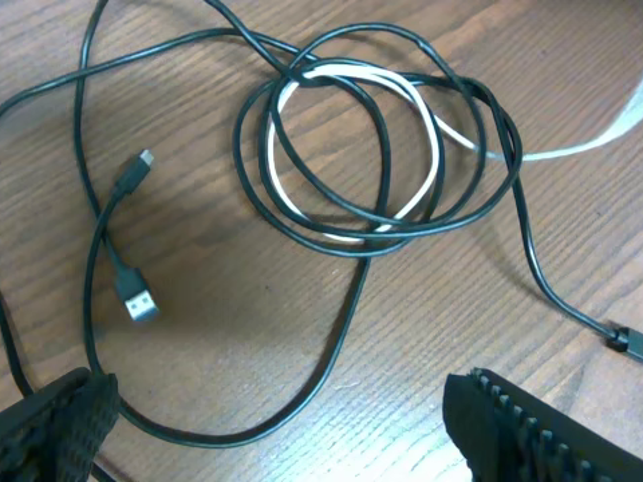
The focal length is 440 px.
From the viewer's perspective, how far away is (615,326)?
0.859 feet

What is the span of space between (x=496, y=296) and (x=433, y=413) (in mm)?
75

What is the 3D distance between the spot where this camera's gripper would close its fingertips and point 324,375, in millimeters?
140

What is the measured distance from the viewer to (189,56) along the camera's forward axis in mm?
273

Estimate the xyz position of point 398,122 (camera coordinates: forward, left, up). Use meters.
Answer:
(0.280, -0.048, 0.075)

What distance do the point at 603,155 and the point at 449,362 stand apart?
0.559 ft

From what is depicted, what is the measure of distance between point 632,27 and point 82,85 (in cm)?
37.7

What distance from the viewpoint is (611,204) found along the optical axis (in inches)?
11.16

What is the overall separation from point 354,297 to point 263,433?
0.085 m

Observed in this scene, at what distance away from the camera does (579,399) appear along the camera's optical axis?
0.812ft

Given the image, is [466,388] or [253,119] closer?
[466,388]

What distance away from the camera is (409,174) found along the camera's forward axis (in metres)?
0.271

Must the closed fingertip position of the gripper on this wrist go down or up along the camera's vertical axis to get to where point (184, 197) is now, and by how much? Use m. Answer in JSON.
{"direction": "up", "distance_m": 0.059}

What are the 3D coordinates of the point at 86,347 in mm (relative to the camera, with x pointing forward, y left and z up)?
(217, 123, -56)

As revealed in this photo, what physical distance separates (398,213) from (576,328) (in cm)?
11.9

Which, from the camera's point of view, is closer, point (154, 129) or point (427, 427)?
point (427, 427)

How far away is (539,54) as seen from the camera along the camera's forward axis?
308mm

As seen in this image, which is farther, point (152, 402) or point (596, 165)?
point (596, 165)

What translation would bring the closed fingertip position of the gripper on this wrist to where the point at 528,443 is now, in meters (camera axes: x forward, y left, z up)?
(-0.025, -0.041, 0.002)

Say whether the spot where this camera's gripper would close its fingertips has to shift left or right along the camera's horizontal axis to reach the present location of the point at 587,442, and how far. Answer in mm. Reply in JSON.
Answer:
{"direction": "right", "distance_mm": 49}

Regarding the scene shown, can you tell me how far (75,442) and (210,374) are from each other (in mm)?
153

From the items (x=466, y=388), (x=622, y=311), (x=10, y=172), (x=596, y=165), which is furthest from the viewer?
(x=596, y=165)

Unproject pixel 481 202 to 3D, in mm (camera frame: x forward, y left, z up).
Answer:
(272, -96, 23)

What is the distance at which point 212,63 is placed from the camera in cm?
27.4

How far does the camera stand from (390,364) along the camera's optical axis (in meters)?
0.238

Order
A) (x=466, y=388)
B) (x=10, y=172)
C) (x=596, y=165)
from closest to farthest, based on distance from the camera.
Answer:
1. (x=466, y=388)
2. (x=10, y=172)
3. (x=596, y=165)

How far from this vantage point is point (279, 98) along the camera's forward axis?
0.263 m
